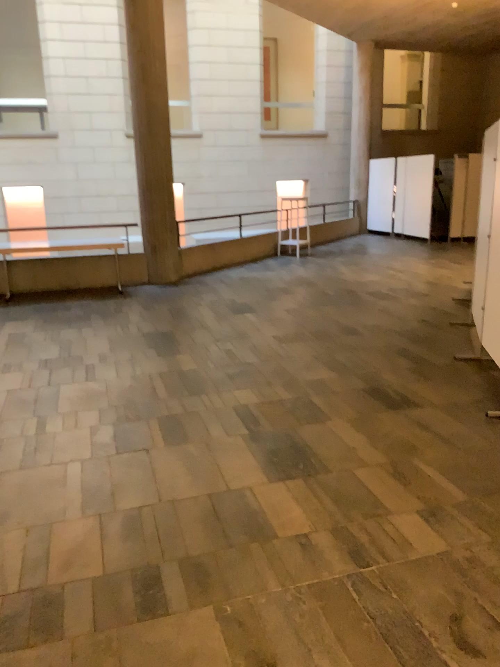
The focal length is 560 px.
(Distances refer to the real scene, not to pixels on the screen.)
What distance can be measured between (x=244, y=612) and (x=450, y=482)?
53.1 inches

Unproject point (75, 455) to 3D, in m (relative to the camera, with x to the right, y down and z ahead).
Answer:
(-1.00, 0.75, 3.22)

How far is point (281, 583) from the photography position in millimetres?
2164

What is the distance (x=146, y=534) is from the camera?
2494 mm

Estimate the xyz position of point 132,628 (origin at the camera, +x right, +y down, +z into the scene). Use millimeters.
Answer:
(-412, 1070, 1976)

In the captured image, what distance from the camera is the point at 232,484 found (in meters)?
2.89

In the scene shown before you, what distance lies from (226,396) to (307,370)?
80cm

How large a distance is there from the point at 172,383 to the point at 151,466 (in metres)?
1.25

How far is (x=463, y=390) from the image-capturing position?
13.2ft

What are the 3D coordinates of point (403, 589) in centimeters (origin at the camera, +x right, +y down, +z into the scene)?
(59, 100, 212)

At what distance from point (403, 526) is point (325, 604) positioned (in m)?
0.61

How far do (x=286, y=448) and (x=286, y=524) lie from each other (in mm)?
734

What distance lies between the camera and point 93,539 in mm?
2463

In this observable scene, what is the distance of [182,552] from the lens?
2.37 metres

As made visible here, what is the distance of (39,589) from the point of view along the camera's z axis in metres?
2.17

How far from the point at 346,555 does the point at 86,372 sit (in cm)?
289

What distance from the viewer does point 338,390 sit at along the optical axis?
4066mm

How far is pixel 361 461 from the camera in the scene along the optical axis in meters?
3.07
